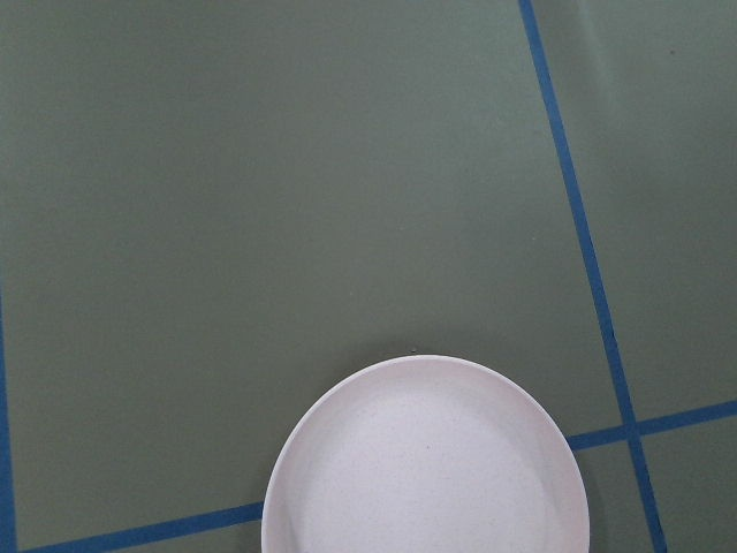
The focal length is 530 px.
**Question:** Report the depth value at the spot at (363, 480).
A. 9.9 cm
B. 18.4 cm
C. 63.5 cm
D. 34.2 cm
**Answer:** D

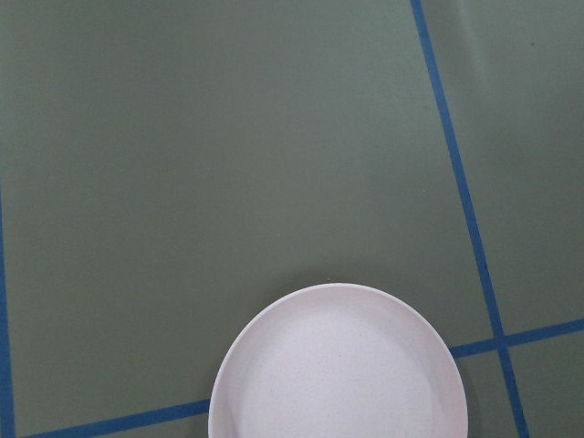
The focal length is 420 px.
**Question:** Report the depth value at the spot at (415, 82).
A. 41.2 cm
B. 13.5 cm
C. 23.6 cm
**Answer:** A

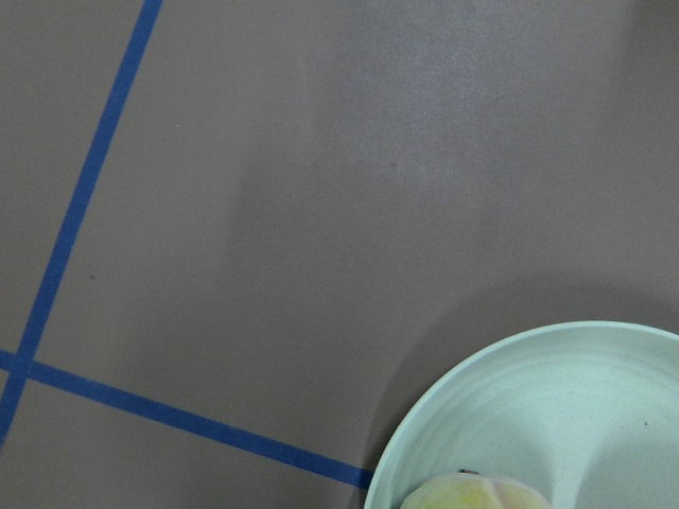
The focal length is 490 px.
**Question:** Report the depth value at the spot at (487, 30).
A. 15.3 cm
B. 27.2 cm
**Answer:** B

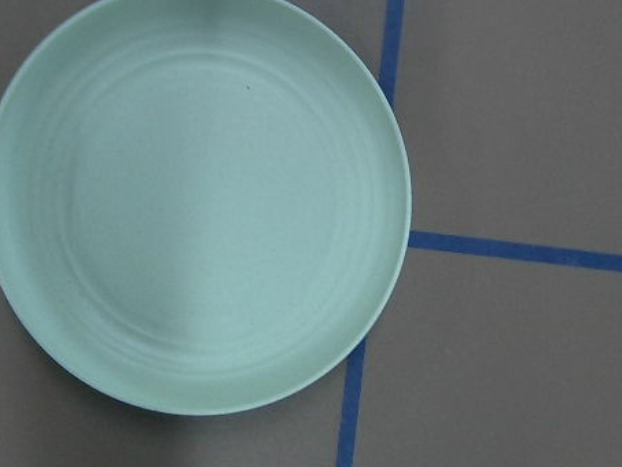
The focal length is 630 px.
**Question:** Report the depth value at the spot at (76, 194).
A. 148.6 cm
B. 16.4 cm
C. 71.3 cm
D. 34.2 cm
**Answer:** D

